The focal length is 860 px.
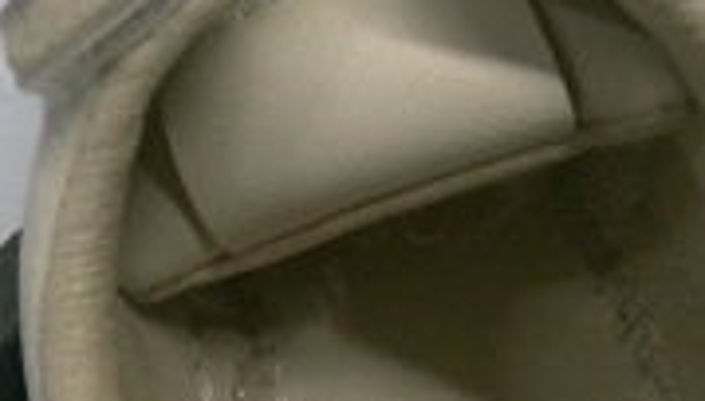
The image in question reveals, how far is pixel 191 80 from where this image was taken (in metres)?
0.061

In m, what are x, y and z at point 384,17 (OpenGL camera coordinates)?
(0.002, 0.013, -0.060)

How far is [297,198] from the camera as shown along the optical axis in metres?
0.069

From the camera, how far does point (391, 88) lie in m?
0.066

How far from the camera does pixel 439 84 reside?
0.212ft

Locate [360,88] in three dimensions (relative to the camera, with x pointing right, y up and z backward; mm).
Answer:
(1, 9, -67)

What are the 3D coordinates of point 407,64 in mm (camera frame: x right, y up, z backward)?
(4, 10, -64)

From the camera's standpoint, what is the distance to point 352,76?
0.066 m

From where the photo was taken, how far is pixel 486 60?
0.194 ft

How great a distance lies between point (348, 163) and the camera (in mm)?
69

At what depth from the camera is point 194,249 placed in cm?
6.3

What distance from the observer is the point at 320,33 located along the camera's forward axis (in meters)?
0.062
